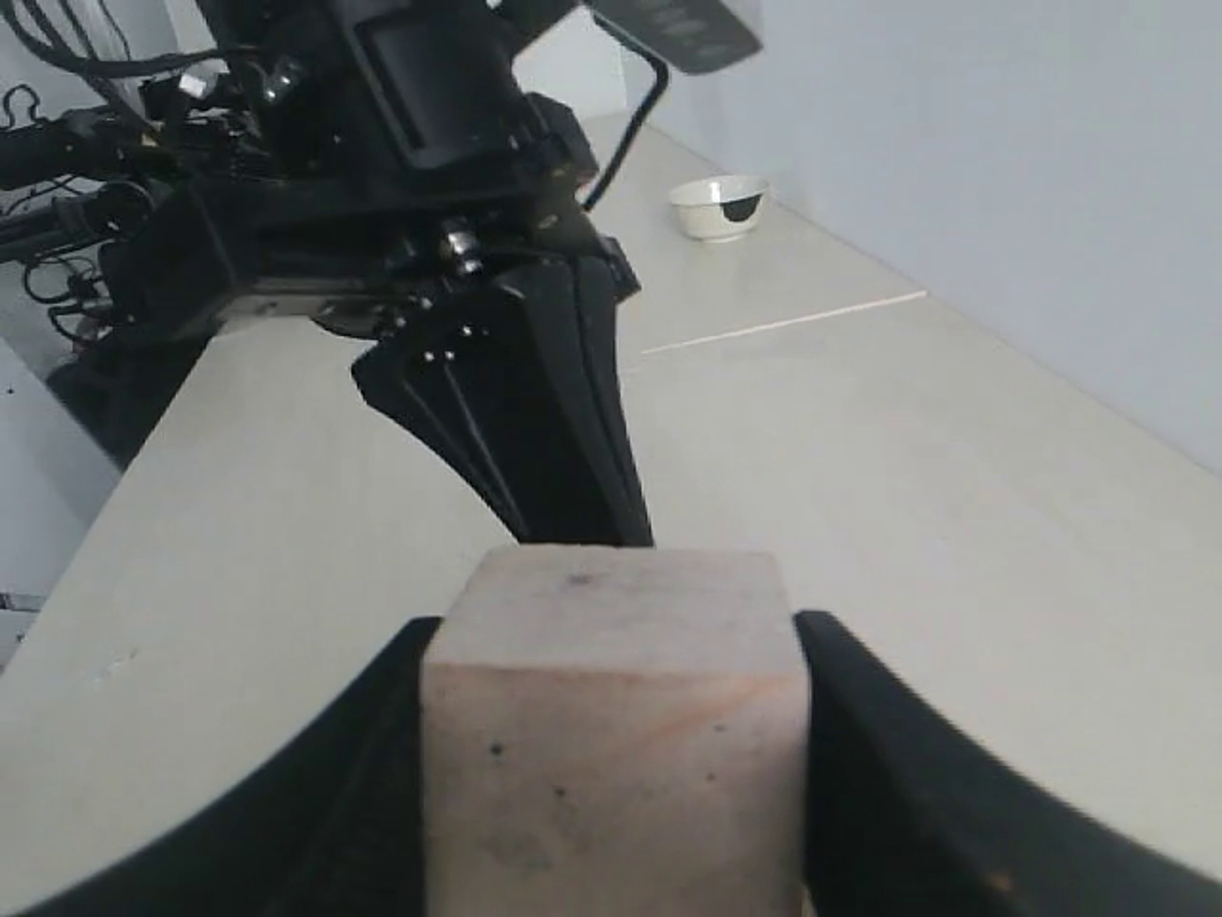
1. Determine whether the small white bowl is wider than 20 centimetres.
no
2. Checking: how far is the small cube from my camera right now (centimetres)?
8.9 centimetres
